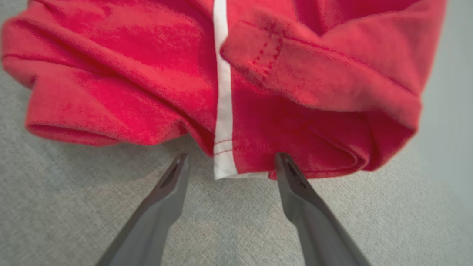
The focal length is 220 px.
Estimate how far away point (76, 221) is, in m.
0.106
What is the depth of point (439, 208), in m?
0.252
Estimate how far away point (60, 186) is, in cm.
11.0
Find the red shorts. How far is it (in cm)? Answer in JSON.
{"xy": [120, 86], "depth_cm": 9.6}
